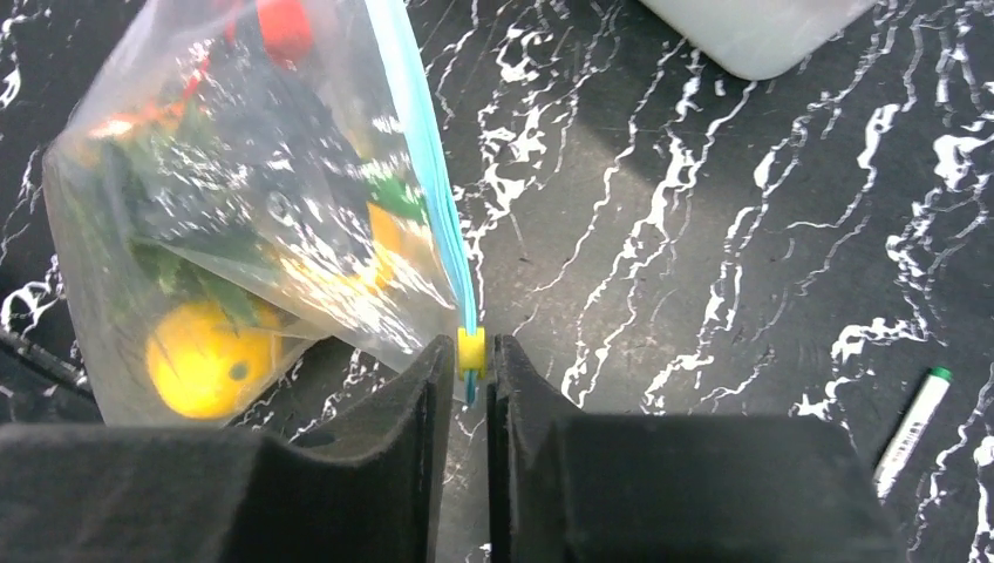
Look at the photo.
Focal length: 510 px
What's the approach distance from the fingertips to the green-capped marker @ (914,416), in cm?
5.1 cm.
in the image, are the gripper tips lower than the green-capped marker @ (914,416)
No.
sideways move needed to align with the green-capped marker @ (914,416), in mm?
271 mm right.
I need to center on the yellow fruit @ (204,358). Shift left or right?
Left.
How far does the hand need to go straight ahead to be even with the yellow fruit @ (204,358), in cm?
4.5 cm.
